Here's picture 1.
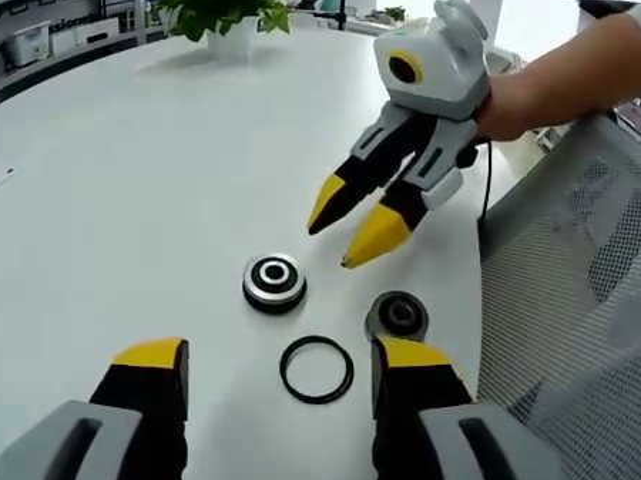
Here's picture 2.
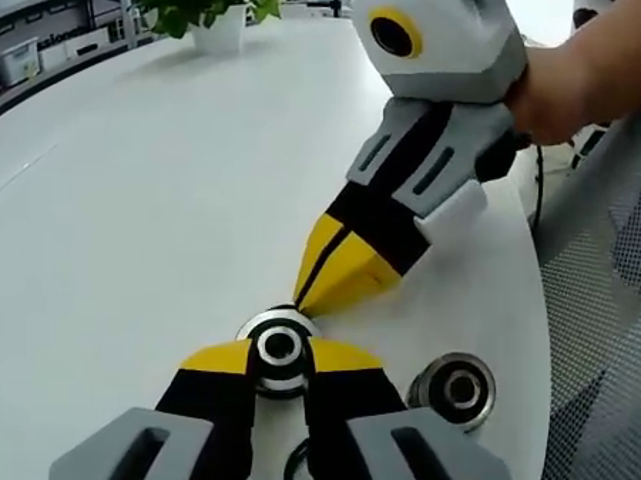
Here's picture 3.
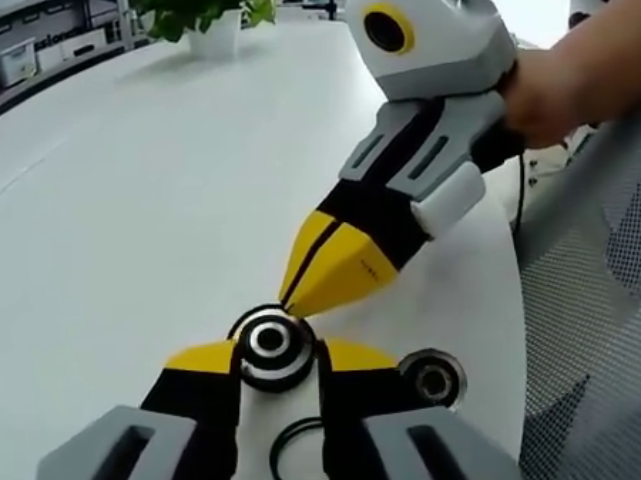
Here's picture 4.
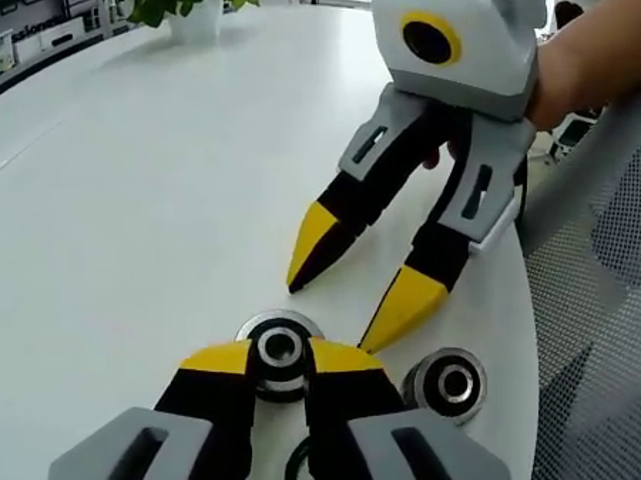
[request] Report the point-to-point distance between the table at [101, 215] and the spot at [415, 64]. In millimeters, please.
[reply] Roughly 235 millimeters.
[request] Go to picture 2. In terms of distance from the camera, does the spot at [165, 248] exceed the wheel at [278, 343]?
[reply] Yes.
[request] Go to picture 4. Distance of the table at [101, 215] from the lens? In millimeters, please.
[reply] Roughly 189 millimeters.
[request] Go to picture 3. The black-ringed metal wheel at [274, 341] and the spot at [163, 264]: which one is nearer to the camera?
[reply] The black-ringed metal wheel at [274, 341], I think.
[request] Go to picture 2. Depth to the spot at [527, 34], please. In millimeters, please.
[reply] I'd say 3243 millimeters.
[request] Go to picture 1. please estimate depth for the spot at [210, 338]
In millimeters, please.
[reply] About 180 millimeters.
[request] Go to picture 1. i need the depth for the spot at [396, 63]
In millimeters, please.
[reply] It's roughly 174 millimeters from the lens.
